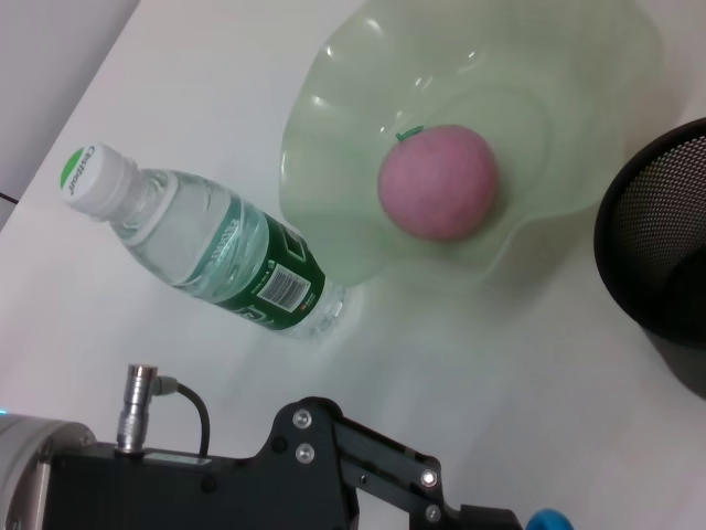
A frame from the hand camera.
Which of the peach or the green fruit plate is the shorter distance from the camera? peach
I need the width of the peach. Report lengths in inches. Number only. 2.6
